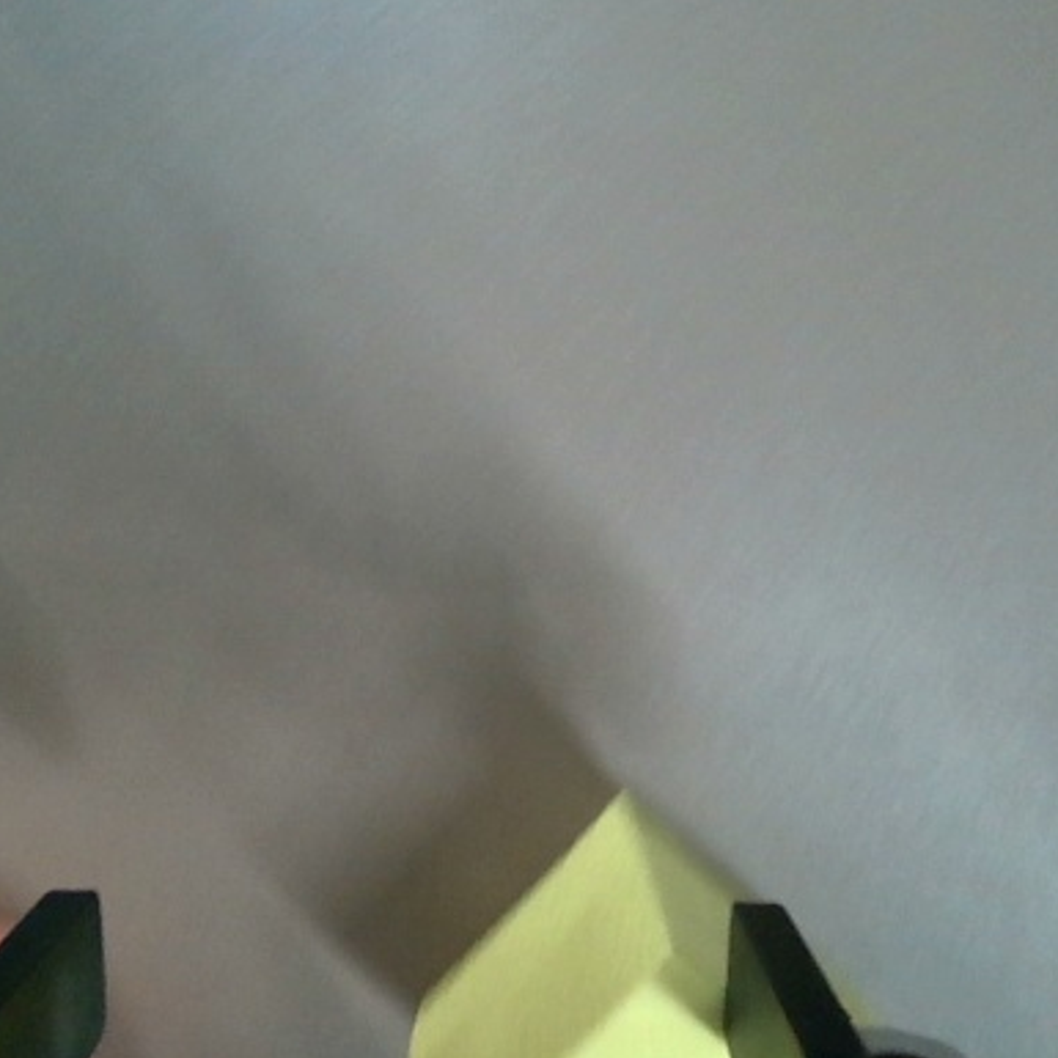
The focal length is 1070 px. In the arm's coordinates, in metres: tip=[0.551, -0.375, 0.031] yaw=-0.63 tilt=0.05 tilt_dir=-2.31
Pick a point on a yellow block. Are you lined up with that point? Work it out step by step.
Yellow block: at (603, 1048)
Spot straight below the gripper: (430, 853)
Gap right in the picture: about 0.027 m
Gap up in the picture: about -0.001 m
Picture right, in the arm's axes = (cos(yaw), sin(yaw)) = (cos(-0.63), sin(-0.63)) = (0.808, -0.589)
Picture up, in the arm's axes = (-sin(yaw), cos(yaw)) = (0.589, 0.808)
Move = gap right * picture right + gap up * picture up = 0.027 * (0.808, -0.589) + (-0.001) * (0.589, 0.808) = (0.021, -0.017) m
Target = tip + move = (0.551, -0.375) + (0.021, -0.017) = (0.572, -0.392) m
Distance to move = sqrt(0.021^2 + (-0.017)^2) = 0.027 m
Lined up (within 0.02 m)? 0.027 >= 0.02, so no
